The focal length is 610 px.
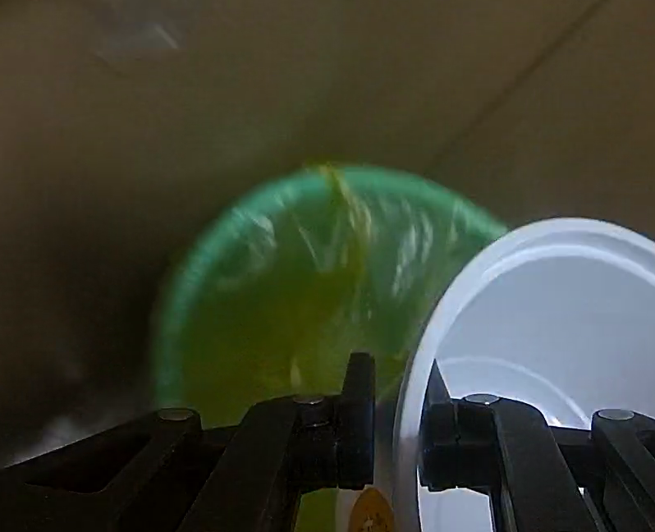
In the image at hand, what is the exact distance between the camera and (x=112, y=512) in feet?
0.223

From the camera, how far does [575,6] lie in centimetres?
35.2

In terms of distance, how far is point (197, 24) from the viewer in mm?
213

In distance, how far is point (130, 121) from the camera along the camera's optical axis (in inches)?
9.58

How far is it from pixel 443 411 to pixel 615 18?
0.331 meters

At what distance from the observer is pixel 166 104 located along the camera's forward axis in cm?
25.0

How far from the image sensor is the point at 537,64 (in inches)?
15.95

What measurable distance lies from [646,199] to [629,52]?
0.109 meters

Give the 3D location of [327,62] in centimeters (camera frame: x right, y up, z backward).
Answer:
(-0.1, 10.7, -30.9)

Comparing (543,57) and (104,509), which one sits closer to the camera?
(104,509)

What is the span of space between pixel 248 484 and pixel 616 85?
37.8 cm

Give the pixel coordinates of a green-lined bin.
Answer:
(295, 289)

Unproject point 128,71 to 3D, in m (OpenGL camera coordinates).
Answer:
(-0.076, 0.072, -0.213)

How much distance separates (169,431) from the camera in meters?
0.095

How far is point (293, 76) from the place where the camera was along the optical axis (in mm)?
303

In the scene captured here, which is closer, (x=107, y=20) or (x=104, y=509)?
(x=104, y=509)

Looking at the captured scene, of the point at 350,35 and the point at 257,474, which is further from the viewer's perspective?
the point at 350,35
